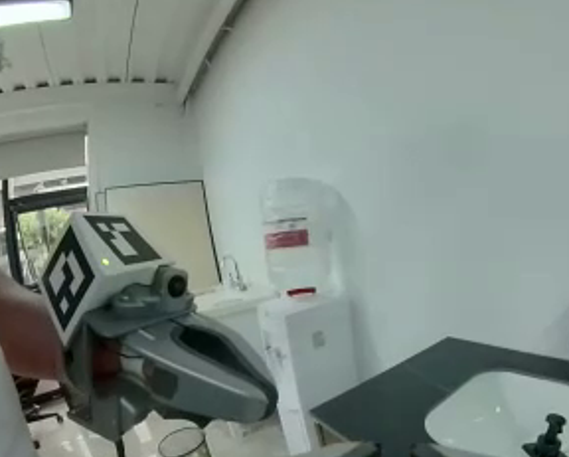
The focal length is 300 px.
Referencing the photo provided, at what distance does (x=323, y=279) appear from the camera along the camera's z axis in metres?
1.10

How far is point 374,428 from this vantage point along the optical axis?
413 mm

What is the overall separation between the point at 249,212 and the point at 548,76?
67.73 inches

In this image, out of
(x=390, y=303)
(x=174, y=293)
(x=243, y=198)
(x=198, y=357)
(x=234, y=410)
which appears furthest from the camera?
(x=243, y=198)

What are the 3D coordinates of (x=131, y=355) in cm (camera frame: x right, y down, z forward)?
(-10.1, 7.3, 18.2)

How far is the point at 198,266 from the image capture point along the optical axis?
9.876 feet

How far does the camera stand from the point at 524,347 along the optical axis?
0.50 m

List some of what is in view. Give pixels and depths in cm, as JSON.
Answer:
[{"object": "dark pump bottle", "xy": [552, 446], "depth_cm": 25.8}]

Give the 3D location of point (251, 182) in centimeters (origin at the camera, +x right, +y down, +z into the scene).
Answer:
(-19.8, -27.2, 190.6)

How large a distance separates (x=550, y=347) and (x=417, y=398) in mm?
345

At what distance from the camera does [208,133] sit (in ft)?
9.10

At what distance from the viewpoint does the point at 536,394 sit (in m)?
0.38

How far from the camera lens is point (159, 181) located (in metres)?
3.19

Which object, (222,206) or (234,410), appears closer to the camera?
(234,410)

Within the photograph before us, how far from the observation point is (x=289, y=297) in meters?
1.08

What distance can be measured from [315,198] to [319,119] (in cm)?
34.7

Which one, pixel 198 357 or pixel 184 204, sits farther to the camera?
pixel 184 204

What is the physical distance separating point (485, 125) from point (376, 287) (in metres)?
0.61
